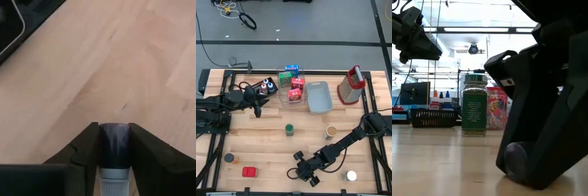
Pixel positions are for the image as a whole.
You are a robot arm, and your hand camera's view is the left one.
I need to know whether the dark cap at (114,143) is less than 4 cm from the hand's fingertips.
yes
